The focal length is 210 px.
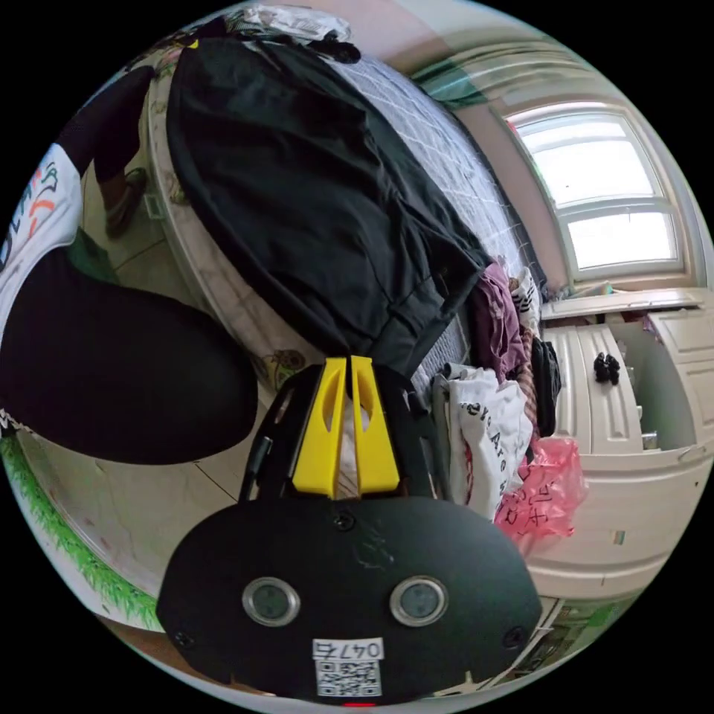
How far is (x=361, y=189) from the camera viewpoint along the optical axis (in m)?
0.232

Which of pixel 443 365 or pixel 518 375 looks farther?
pixel 518 375

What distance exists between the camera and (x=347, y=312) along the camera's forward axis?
0.218 metres

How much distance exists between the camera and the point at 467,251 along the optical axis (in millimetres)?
376

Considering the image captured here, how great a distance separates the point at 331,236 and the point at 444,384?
0.261 m

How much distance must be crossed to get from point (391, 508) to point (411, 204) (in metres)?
0.404

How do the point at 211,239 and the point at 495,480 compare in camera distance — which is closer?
the point at 211,239

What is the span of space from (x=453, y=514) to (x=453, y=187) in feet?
2.697

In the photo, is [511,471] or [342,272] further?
[511,471]

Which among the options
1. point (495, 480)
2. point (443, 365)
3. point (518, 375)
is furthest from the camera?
point (518, 375)

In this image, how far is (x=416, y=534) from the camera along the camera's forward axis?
4.1 cm

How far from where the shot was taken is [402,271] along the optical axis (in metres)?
0.272

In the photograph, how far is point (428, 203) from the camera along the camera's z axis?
13.89 inches

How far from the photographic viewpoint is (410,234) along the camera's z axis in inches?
10.85

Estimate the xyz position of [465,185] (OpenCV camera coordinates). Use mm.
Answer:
(441, -726, 610)

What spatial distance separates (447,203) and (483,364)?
0.379 meters

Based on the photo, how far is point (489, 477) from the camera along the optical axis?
25.2cm

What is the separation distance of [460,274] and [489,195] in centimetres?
119.5

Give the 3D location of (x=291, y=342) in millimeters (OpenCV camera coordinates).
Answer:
(-66, -19, 199)

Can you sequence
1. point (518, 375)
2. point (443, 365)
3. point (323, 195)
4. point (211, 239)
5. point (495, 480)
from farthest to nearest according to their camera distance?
1. point (518, 375)
2. point (443, 365)
3. point (495, 480)
4. point (323, 195)
5. point (211, 239)

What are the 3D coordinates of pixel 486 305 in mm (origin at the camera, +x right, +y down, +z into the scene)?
(273, -122, 391)

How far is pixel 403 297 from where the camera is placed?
0.274m

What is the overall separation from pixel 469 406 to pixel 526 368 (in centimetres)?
41.8
